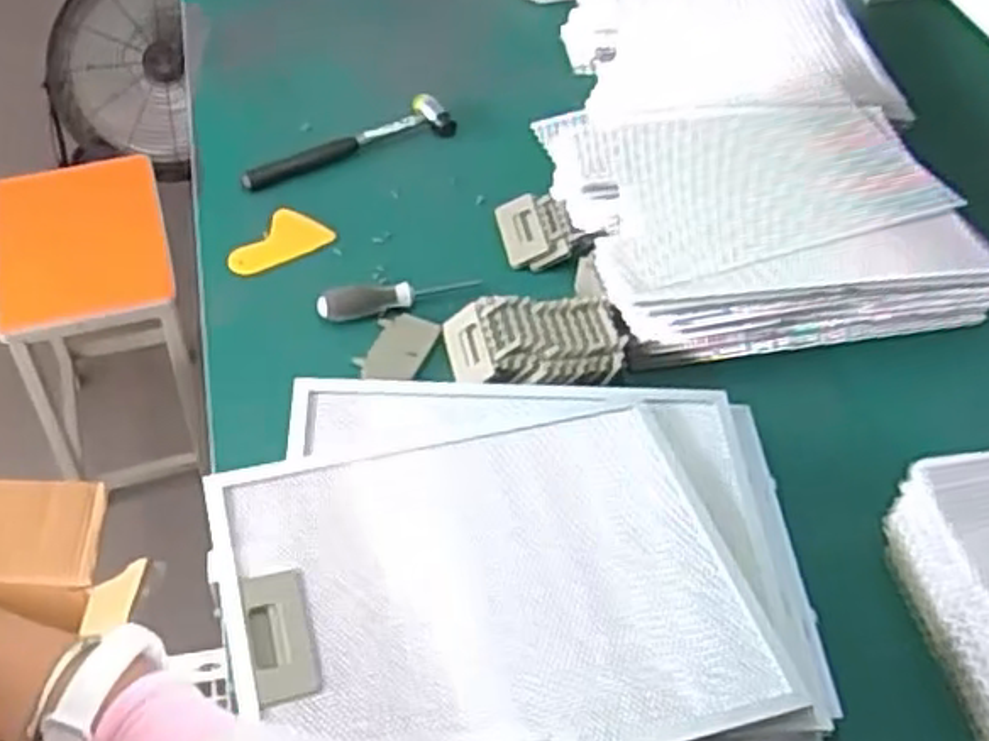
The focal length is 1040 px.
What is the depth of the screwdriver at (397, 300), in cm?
97.2
